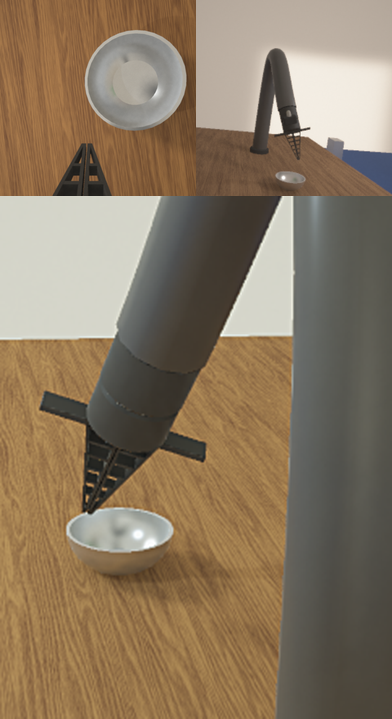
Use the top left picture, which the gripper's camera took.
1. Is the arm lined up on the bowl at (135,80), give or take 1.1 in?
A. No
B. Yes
A
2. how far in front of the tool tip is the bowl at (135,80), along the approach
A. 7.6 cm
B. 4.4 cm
A
